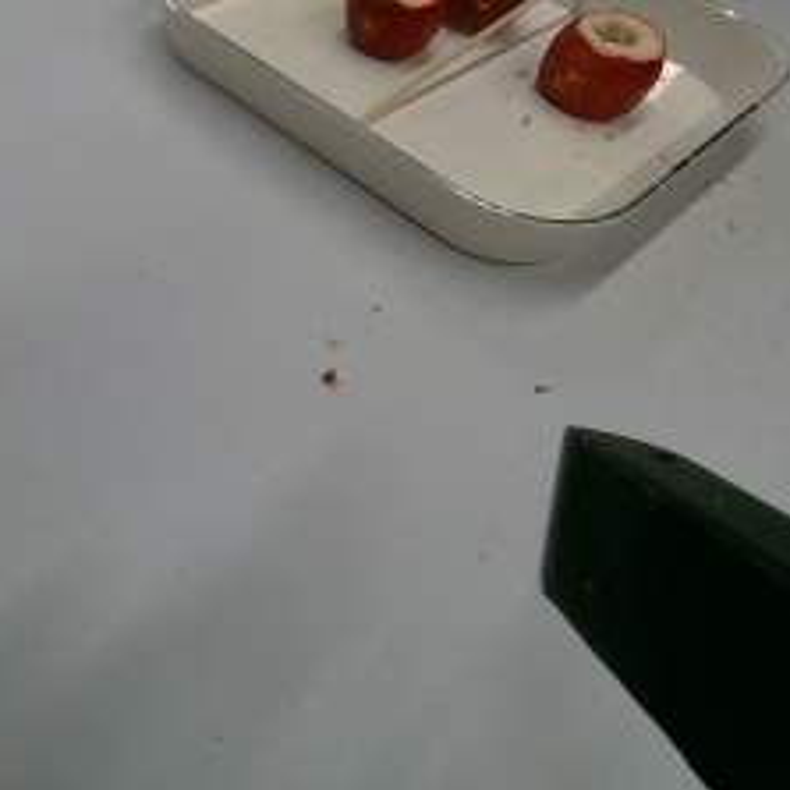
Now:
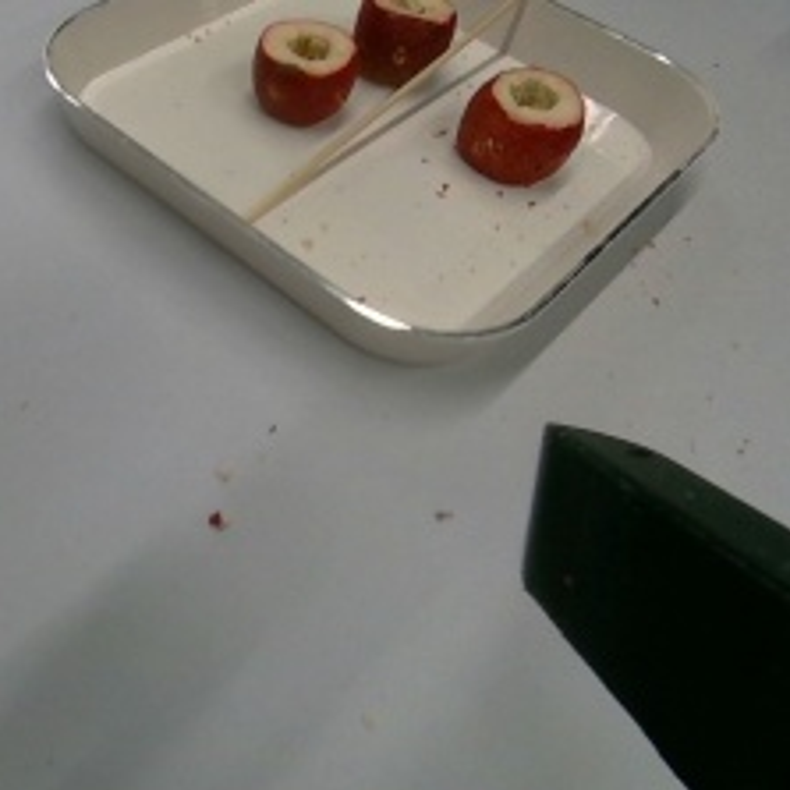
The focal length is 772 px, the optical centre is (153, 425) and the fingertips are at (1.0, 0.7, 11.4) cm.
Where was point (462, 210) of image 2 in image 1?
[544, 139]
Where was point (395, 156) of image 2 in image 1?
[479, 91]
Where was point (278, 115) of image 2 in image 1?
[368, 49]
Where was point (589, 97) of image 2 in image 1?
[667, 40]
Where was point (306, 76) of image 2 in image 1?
[401, 7]
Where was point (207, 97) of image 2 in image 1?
[300, 33]
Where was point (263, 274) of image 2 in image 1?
[362, 181]
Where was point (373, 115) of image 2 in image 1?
[458, 53]
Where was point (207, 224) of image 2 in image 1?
[308, 131]
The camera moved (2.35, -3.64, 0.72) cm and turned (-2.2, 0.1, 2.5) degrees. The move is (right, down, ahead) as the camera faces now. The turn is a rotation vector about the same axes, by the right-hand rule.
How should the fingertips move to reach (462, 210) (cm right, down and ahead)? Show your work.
Same point in image 1: (544, 139)
Lens distortion: small
Corrected for the turn = (544, 139) rotated by (2.2, -0.1, -2.5) degrees = (535, 88)
Shift in y = 88 - 210 = -122 px
Pixels from centre = 88 - 425 = -337 px
Depth = (focal length · move down - pixels from centre · move ahead) / shift = (772 · (-3.64) - (-337) · 0.72) / (-122) = (-2810.08 - (-242.64)) / (-122) = -2567.44 / (-122) = 21.0 cm
Right of the camera = (x - centre x) · depth / focal length = (462 - 153) · 21.0 / 772 = 8.4 cm
Down from the camera = (y - centre y) · depth / focal length = (210 - 425) · 21.0 / 772 = -5.8 cm
From the fingertips = (right, down, depth) - fingertips = (8.4, -5.8, 21.0) - (1.0, 0.7, 11.4) = (7.4, -6.5, 9.6) cm
Between the fingers? no
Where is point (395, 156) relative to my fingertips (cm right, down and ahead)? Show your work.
Same point in image 1: (479, 91)
Lens distortion: small
Corrected for the turn = (479, 91) rotated by (2.2, -0.1, -2.5) degrees = (467, 41)
Shift in y = 41 - 156 = -115 px
Pixels from centre = 41 - 425 = -384 px
Depth = (focal length · move down - pixels from centre · move ahead) / shift = (772 · (-3.64) - (-384) · 0.72) / (-115) = (-2810.08 - (-276.48)) / (-115) = -2533.6 / (-115) = 22.0 cm
Right of the camera = (x - centre x) · depth / focal length = (395 - 153) · 22.0 / 772 = 6.9 cm
Down from the camera = (y - centre y) · depth / focal length = (156 - 425) · 22.0 / 772 = -7.7 cm
From the fingertips = (right, down, depth) - fingertips = (6.9, -7.7, 22.0) - (1.0, 0.7, 11.4) = (5.9, -8.4, 10.6) cm
Between the fingers? no
